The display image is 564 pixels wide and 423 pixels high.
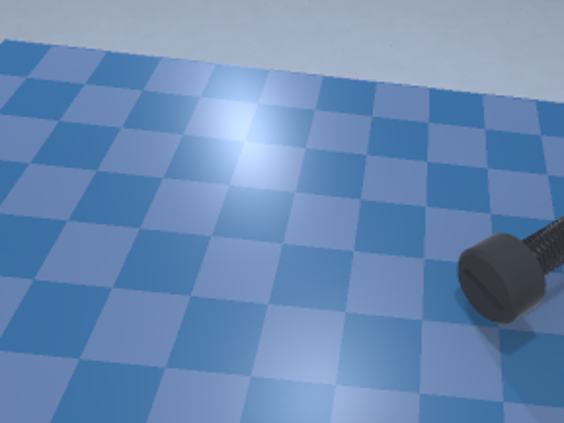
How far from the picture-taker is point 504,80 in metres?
1.353

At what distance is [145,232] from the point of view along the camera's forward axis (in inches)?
8.55

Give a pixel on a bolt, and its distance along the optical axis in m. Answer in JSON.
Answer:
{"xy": [514, 269], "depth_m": 0.155}

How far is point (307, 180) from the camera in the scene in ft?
0.757

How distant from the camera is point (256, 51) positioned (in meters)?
1.487

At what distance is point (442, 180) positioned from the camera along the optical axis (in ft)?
0.739

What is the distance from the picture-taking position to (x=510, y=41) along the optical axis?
147.8cm
